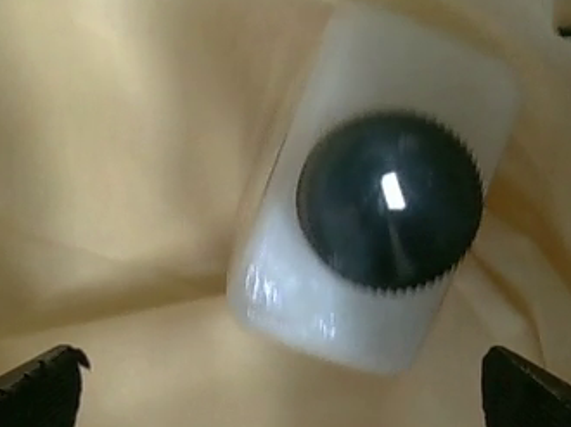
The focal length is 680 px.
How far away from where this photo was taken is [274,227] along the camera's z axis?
0.158 metres

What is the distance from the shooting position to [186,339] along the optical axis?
30.0cm

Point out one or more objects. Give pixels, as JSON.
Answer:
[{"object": "black cap", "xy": [372, 213]}]

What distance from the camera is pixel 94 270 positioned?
29.6cm

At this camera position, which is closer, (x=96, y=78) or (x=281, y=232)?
(x=281, y=232)

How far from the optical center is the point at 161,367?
301 mm

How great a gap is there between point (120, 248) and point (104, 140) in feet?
0.152

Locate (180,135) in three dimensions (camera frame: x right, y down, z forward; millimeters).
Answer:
(-44, -33, 292)

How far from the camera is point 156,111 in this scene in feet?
0.952

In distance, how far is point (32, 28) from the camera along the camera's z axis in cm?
28.3

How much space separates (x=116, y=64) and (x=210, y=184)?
0.204 feet

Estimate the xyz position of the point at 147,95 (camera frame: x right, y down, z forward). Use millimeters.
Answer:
(-58, -49, 289)

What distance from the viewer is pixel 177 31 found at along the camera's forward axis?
283 mm

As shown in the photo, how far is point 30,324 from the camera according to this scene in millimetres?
297

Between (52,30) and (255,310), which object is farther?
(52,30)

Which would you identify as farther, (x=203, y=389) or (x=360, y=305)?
(x=203, y=389)

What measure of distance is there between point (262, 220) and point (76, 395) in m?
0.057

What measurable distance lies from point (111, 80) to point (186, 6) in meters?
0.044
